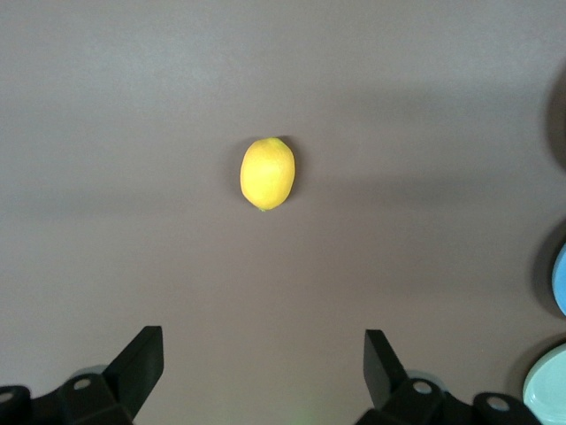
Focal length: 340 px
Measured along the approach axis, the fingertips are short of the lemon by 8.7 inches.
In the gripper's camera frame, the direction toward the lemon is up.
